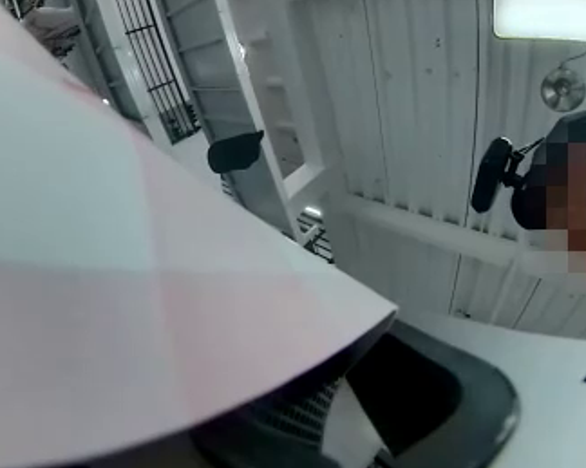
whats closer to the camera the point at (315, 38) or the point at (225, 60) the point at (225, 60)
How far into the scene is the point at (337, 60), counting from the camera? 174 centimeters
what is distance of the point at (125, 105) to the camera 110 centimeters
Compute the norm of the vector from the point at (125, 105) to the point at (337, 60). 148 centimeters
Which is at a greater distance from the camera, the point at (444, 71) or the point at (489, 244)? the point at (489, 244)
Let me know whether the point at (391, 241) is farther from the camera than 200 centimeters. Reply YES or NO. YES
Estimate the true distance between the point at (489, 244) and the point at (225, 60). 217 centimeters
